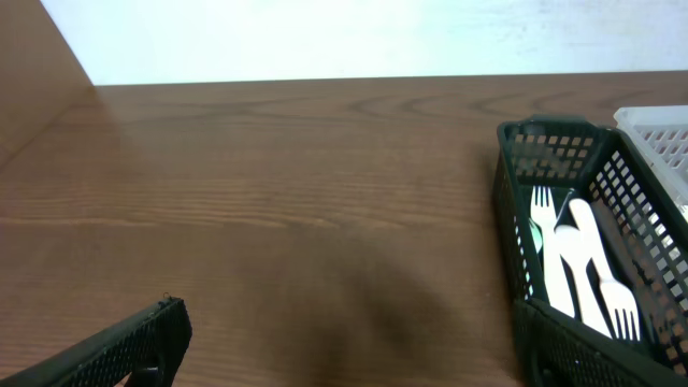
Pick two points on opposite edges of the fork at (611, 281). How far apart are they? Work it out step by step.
True span ≈ 14.5 cm
Edges: (583, 200), (632, 339)
Span in pixels = √((632 − 583)² + (339 − 200)²) = 147 px
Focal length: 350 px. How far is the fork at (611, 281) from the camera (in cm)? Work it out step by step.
Distance = focal length × true span / span in pixels = 350 × 14.5 / 147 = 34.5 cm
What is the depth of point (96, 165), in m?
0.508
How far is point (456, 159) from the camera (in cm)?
47.2
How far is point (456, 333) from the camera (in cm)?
31.0
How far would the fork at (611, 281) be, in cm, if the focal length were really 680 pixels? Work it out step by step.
Distance = focal length × true span / span in pixels = 680 × 14.5 / 147 = 67.1 cm
